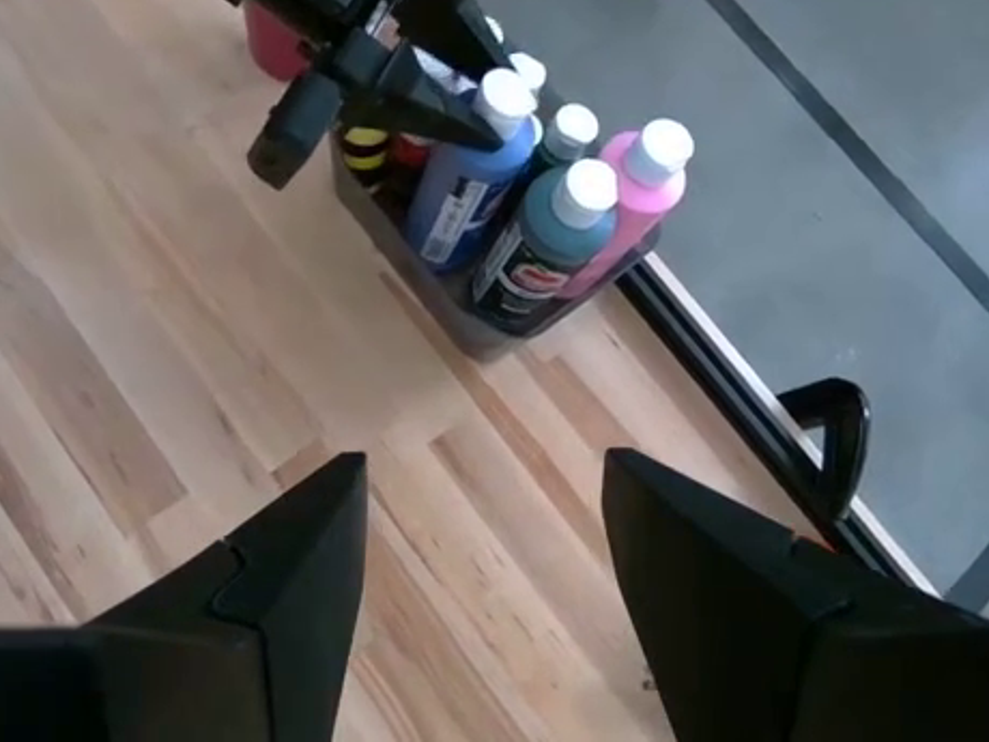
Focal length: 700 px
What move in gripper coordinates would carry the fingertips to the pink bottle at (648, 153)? 9.7 cm right, 3.0 cm up, 26.4 cm forward.
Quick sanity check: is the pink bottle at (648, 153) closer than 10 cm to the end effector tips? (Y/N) N.
